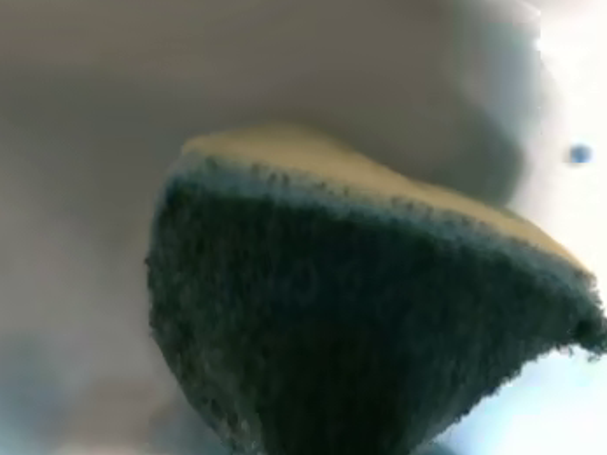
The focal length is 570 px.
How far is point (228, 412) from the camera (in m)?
0.080
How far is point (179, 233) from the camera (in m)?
0.075
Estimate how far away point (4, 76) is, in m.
0.076
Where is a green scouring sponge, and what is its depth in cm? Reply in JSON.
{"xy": [361, 294], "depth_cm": 6.9}
